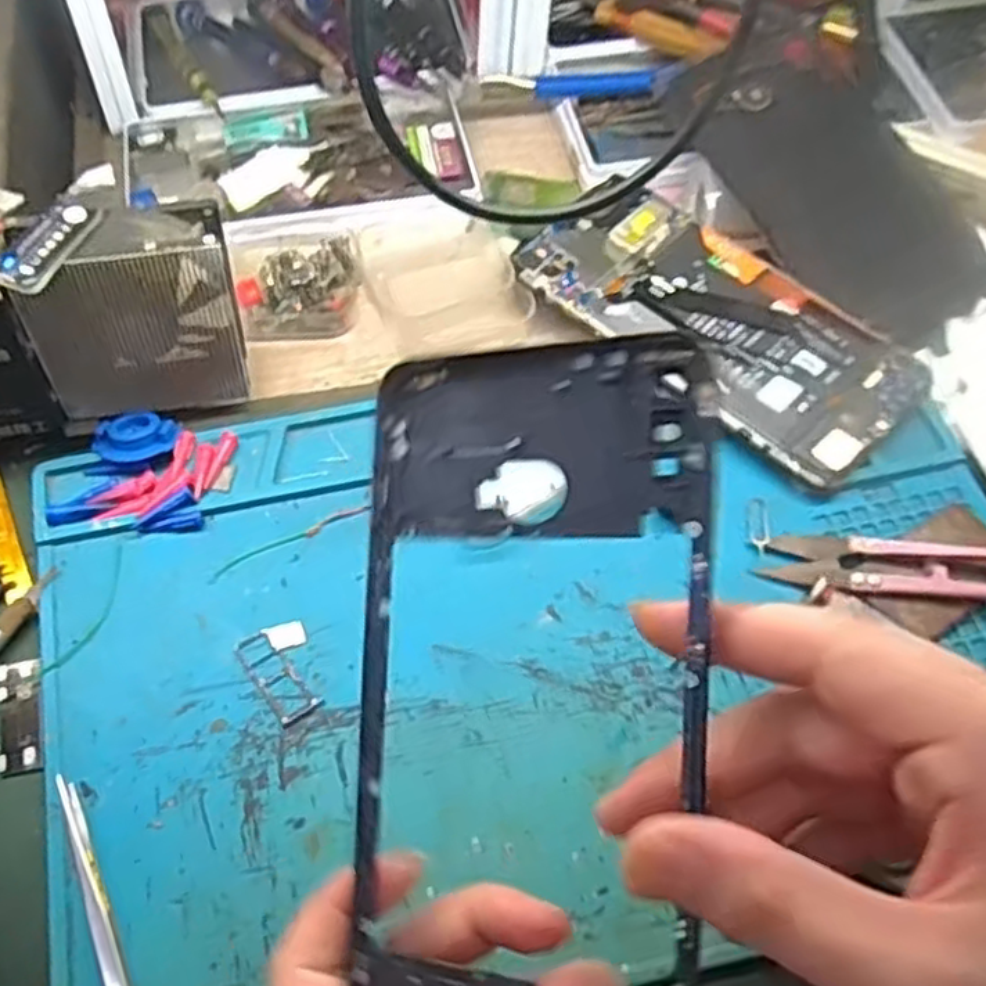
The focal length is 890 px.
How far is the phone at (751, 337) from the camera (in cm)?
39.1
